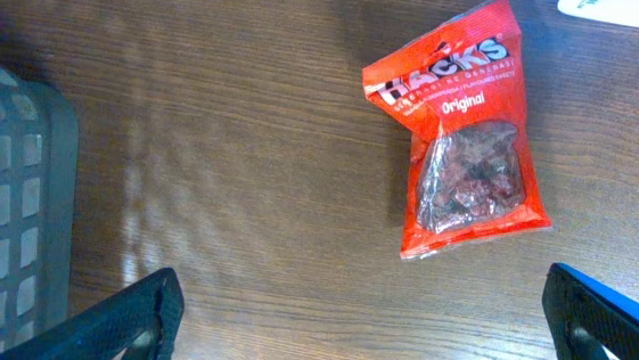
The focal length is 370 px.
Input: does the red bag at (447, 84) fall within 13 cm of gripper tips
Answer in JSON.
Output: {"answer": false}
